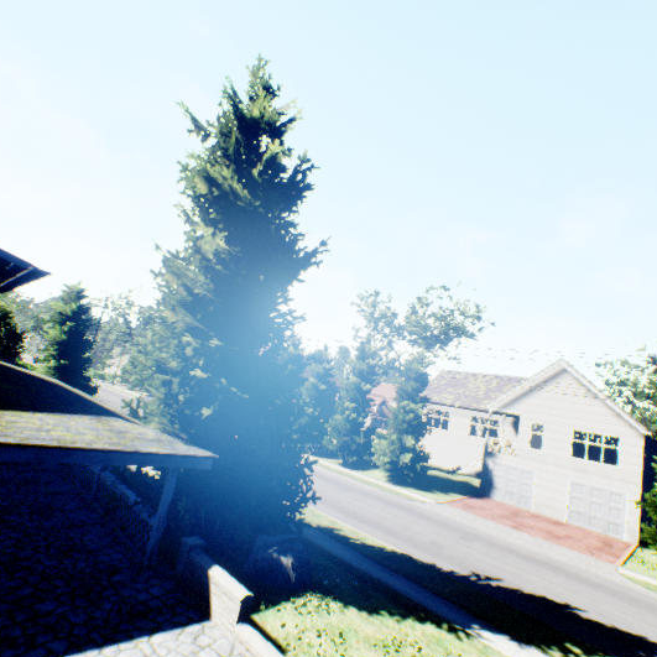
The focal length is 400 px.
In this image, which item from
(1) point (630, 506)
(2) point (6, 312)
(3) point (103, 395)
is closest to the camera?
(1) point (630, 506)

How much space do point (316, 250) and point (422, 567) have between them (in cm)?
1163

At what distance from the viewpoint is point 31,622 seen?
24.0ft

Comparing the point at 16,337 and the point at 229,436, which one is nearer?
the point at 229,436

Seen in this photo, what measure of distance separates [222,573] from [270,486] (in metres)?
3.02

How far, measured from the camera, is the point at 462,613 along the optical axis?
10.9 m

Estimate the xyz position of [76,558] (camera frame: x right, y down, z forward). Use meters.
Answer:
(-6.17, 5.64, 9.90)

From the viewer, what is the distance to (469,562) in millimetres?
15741

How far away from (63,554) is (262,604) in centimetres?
509

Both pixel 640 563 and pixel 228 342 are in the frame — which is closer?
pixel 228 342

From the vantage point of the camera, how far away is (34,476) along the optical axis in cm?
1529

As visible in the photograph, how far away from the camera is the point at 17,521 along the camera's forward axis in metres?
11.3

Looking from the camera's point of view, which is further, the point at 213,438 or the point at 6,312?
the point at 6,312

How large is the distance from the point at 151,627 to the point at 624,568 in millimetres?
22373

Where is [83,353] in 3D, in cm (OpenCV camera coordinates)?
(-1866, 187, 3072)

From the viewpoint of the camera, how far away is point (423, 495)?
28089mm

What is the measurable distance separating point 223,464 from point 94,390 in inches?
868

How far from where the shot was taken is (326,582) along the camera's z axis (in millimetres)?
11277

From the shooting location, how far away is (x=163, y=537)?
11.5m

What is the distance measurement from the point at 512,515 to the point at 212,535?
22627 mm

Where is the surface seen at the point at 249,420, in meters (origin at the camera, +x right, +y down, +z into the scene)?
(-2.57, 2.99, 13.03)

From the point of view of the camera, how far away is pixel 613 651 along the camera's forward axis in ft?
35.2

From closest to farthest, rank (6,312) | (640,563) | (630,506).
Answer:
(640,563) < (630,506) < (6,312)
